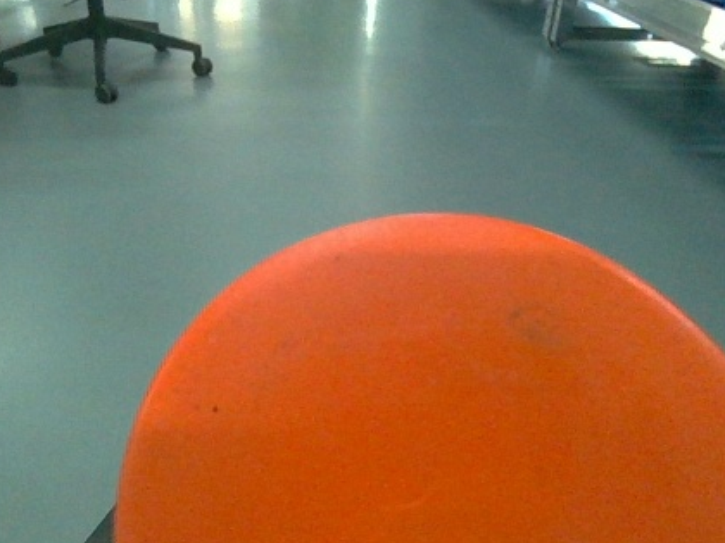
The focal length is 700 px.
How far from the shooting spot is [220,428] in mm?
74

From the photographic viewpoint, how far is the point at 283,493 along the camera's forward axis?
0.230ft

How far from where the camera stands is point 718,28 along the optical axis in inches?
59.85

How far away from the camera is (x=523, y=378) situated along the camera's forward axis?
0.245 feet

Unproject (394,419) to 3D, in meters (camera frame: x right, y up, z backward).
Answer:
(0.003, -0.015, -0.073)

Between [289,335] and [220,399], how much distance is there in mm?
10

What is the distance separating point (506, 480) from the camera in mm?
71

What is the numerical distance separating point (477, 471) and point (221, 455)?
1.04 inches

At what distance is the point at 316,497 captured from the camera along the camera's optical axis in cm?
7.0

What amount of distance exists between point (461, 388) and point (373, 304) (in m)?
0.01

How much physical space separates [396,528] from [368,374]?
0.02m

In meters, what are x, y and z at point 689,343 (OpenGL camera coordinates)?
(0.036, -0.008, -0.079)

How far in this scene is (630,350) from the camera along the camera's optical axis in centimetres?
7.7

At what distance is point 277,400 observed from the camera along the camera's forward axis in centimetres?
7.5

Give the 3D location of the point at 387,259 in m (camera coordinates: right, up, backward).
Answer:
(0.003, 0.001, -0.081)

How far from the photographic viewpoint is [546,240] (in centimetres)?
8.2
